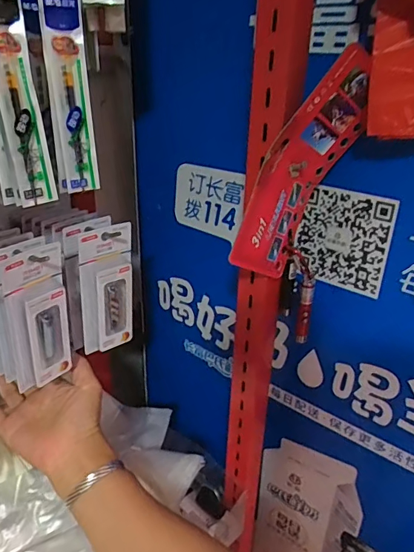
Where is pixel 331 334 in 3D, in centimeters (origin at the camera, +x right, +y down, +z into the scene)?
(12.8, 6.0, 45.3)

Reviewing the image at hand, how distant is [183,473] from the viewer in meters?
0.501

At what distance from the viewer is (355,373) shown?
1.480ft

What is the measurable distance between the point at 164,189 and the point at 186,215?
4.4 cm

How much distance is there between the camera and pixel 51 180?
355mm

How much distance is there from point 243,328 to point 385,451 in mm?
206

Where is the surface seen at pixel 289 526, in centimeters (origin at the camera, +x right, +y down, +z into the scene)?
(11.0, 33.7, 59.7)

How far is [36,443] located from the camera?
0.409 meters

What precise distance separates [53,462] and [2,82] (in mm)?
319

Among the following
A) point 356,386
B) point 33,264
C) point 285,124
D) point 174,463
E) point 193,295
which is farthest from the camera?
point 193,295

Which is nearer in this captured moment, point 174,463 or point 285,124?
point 285,124

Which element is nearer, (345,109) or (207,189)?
(345,109)

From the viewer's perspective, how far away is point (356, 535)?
52.2cm

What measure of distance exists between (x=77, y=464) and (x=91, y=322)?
13.2cm

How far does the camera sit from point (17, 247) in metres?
0.392

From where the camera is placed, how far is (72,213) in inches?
18.69

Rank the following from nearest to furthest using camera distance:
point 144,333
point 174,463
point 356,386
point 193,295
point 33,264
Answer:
point 33,264 → point 356,386 → point 174,463 → point 193,295 → point 144,333

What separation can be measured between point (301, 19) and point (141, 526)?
15.88 inches

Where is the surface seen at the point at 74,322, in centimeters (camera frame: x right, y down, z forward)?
(-14.1, 5.0, 47.0)

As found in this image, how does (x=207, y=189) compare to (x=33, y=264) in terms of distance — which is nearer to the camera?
(x=33, y=264)

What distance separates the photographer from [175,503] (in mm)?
476

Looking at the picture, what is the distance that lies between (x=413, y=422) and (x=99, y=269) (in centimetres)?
33.8

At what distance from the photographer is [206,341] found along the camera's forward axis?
0.581 metres
